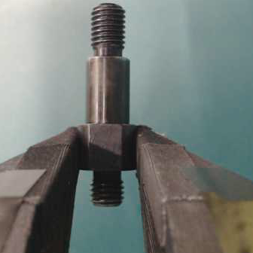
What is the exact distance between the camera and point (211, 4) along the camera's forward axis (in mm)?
269

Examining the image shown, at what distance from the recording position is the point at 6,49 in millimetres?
257

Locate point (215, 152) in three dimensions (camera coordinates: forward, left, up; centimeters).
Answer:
(23.3, -4.2, -1.2)

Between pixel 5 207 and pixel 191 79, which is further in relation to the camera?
pixel 191 79

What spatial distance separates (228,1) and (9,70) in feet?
0.409

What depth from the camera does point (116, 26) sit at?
157 millimetres

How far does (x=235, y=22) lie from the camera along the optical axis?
0.866ft

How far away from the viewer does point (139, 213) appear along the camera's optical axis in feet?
0.722

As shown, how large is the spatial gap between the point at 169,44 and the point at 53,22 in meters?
0.064

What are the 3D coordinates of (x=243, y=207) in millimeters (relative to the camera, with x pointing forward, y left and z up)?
(76, -18, -13)

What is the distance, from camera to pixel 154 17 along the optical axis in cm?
26.5

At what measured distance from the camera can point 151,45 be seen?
25.8cm

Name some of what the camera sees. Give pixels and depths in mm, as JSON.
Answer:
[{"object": "shaft", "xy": [106, 90], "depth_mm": 154}]

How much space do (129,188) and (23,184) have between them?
138mm

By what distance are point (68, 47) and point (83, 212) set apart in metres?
0.089

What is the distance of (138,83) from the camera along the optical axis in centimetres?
24.9

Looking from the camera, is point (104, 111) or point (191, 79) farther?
point (191, 79)

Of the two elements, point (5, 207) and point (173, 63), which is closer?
point (5, 207)
